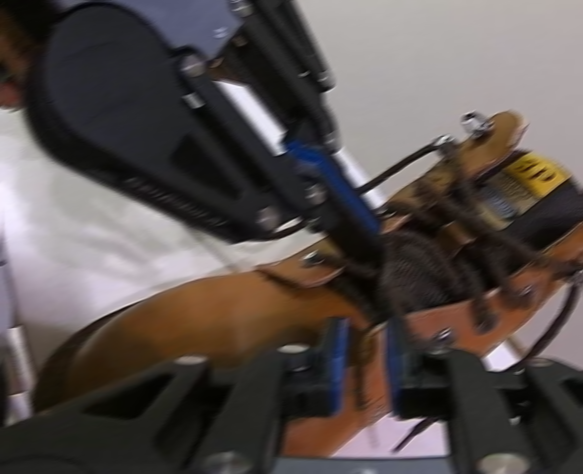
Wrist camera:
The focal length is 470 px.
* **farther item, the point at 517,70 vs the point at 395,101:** The point at 395,101
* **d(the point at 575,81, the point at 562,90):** 6 centimetres
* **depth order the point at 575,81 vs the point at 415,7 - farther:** The point at 415,7
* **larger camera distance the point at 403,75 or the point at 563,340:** The point at 403,75
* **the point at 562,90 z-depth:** 150 centimetres
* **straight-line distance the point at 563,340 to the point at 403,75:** 132 centimetres
